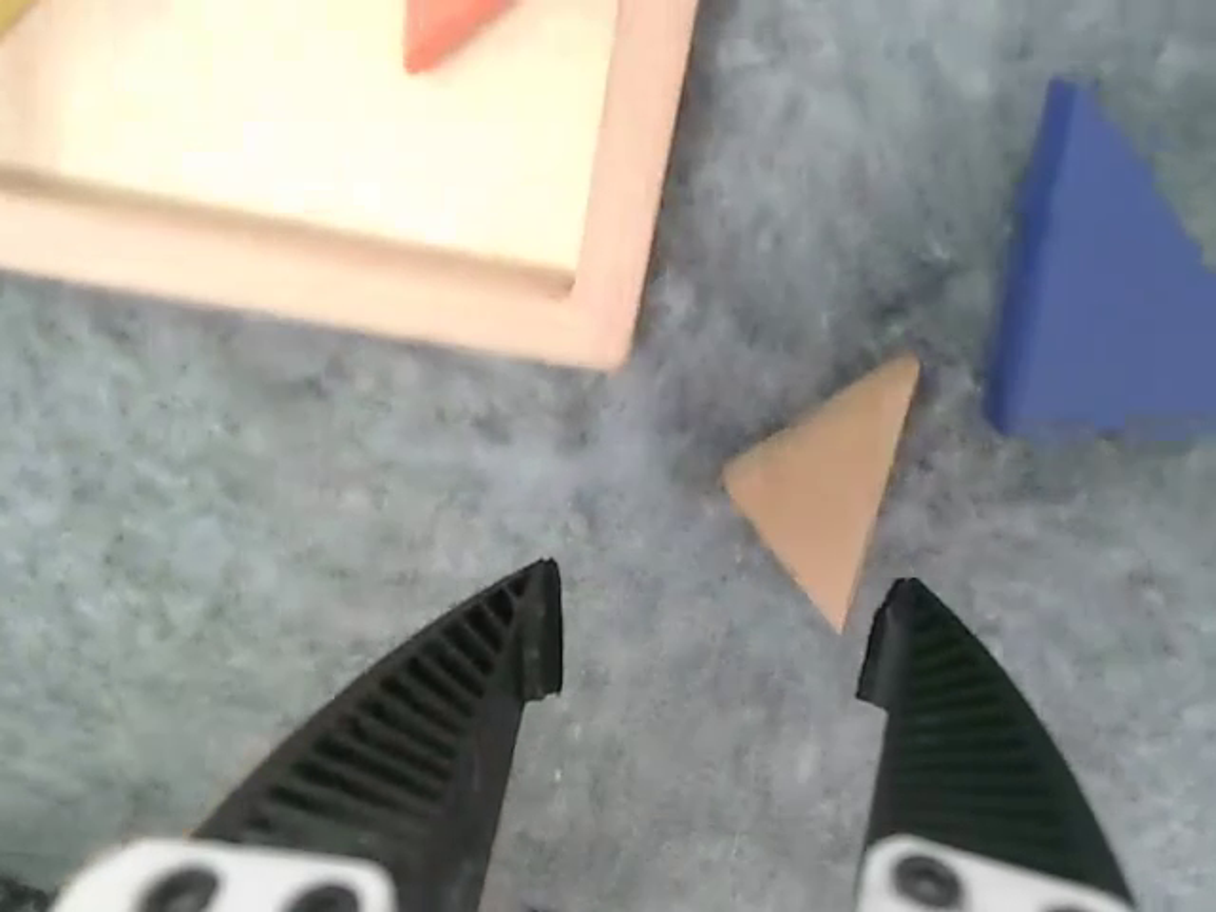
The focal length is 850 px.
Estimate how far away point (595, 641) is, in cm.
16.0
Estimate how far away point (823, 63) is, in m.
0.12
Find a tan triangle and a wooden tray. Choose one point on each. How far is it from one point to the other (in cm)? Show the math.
Tan triangle: pixel (821, 491), depth ≈ 13.6 cm
Wooden tray: pixel (627, 228), depth ≈ 12.1 cm
Offset in the image plane ≈ 4.9 cm
Depth offset = 13.6 - 12.1 = 1.5 cm
Total distance = sqrt(offset in the image plane^2 + depth offset^2) = sqrt(4.9^2 + 1.5^2) = 5.1 cm
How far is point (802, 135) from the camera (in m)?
0.12
